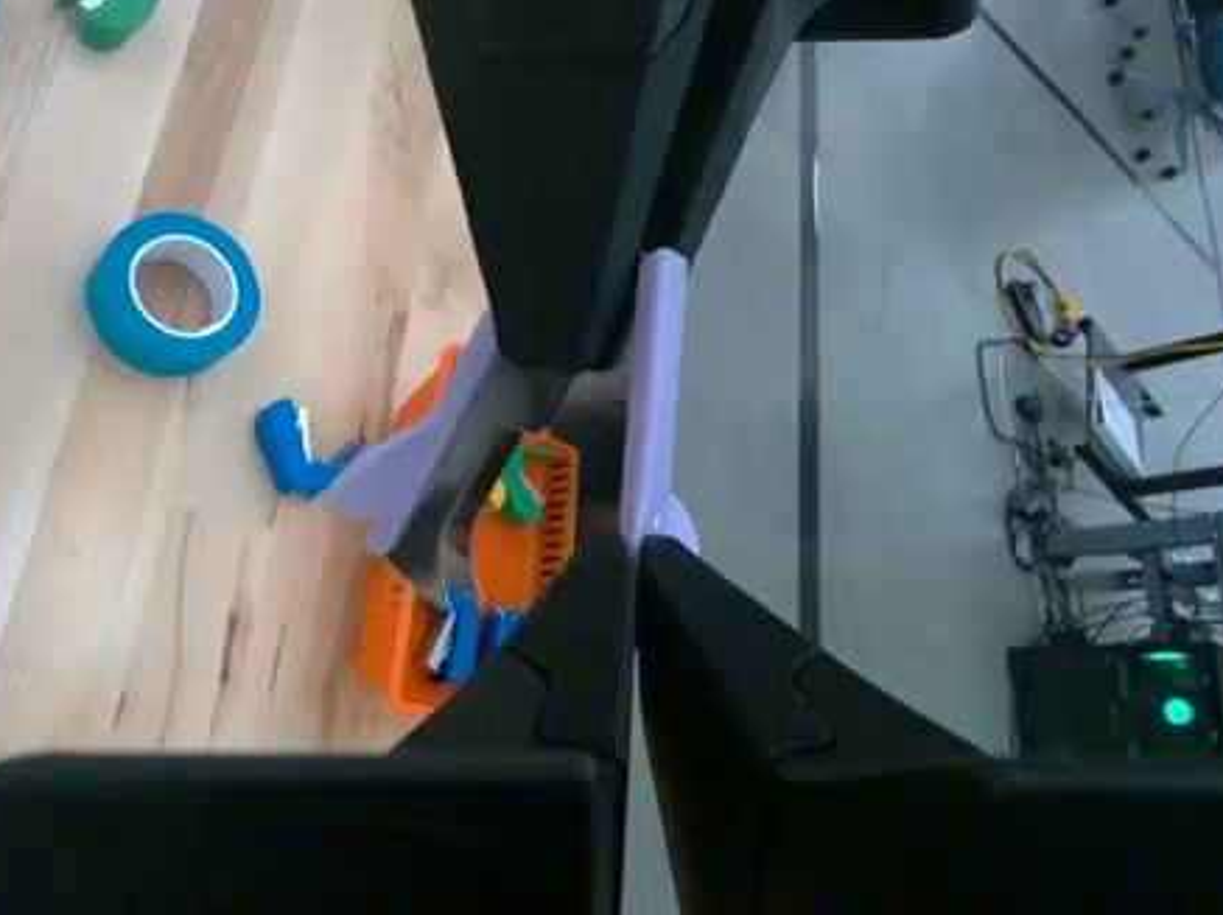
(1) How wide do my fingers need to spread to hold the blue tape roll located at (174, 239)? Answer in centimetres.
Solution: 6.4 cm
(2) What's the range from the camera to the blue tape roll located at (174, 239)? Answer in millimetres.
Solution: 355 mm
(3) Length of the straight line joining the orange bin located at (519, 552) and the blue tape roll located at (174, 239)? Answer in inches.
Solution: 8.5 in
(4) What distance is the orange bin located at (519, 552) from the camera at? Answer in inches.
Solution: 18.0 in
